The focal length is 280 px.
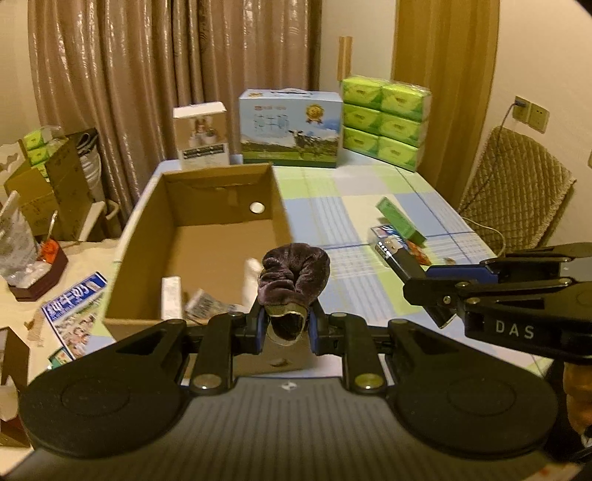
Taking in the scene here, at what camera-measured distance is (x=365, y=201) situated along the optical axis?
645 millimetres

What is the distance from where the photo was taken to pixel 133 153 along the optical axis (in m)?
1.47

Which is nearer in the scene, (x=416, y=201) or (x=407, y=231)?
(x=407, y=231)

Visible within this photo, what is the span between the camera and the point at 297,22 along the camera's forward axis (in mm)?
1203

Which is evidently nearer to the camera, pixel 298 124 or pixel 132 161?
pixel 298 124

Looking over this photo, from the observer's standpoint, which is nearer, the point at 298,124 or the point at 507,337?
the point at 507,337

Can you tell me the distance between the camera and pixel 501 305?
3.67 inches

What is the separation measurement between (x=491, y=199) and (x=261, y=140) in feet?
2.91

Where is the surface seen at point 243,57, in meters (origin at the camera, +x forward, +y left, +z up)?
(1.275, 0.245, 0.972)

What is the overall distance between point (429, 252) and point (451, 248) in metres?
0.06

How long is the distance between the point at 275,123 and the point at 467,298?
0.68 metres

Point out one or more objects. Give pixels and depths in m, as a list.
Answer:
- bunched purple cloth (294, 276): 0.136 m
- open cardboard box (218, 237): 0.528 m

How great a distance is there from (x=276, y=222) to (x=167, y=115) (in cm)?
133.4

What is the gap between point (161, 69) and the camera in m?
1.22

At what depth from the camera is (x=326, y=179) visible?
28.36 inches

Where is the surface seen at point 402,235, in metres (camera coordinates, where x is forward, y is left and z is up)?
(0.493, -0.216, -0.002)

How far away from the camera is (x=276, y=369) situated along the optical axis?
0.31m

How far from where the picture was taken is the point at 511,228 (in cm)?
76.4
